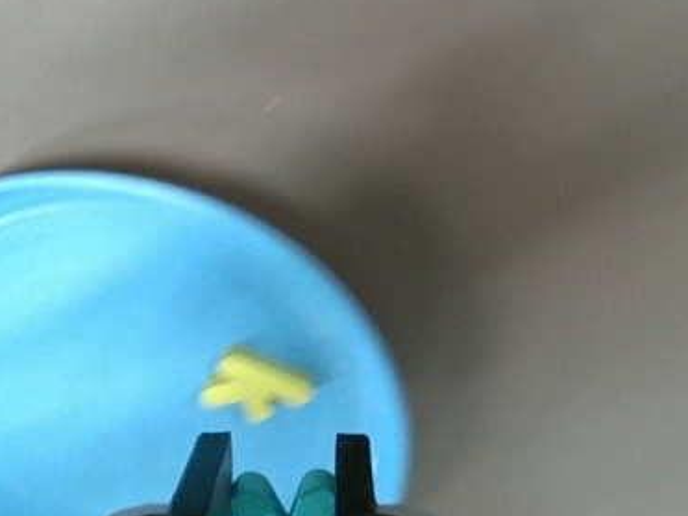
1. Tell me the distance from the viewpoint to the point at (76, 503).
27.4 cm
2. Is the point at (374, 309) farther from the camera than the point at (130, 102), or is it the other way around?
the point at (374, 309)
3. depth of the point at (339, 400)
24.9 cm
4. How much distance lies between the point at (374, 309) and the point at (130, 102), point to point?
10.6 cm
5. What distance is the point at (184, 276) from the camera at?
23.3 cm
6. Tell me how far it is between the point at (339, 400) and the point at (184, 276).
6.8 cm
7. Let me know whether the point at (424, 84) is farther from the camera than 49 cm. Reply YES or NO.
NO
